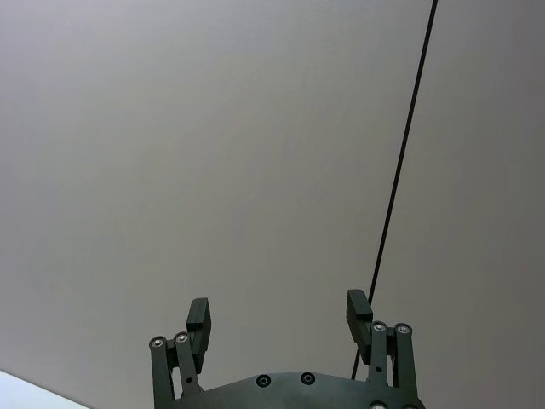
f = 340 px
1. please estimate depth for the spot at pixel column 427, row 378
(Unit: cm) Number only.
34.9
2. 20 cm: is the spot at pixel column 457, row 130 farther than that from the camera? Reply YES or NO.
YES.
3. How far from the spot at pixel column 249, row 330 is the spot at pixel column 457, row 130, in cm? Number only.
31.4
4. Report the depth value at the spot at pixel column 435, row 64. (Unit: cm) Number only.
31.0
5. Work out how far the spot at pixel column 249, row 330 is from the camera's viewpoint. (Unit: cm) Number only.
40.6
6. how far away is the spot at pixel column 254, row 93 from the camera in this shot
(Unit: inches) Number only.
14.5
